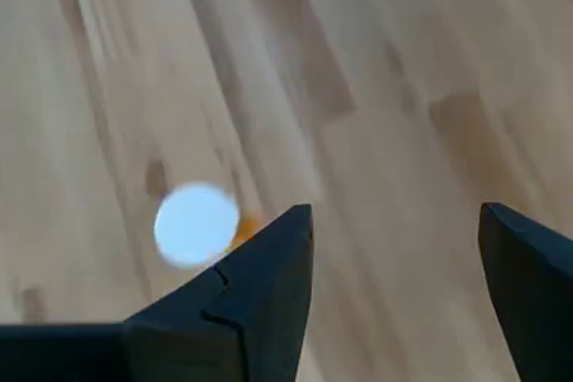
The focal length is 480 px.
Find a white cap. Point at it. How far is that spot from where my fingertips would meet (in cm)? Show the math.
Where the fingertips would meet: pixel (402, 223), depth ~ 10.9 cm
White cap: pixel (198, 213), depth ~ 26.6 cm
Ahead = object depth - fingertip depth = 26.6 - 10.9 = 15.7 cm
Right of the fingertips ~ -9.8 cm
Down from the fingertips ~ 2.1 cm
Total distance = sqrt(ahead**2 + right**2 + down**2) = sqrt(15.7**2 + (-9.8)**2 + 2.1**2) = 18.6 cm
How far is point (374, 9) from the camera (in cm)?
36.6
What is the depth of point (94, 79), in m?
0.373
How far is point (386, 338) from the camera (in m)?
0.301
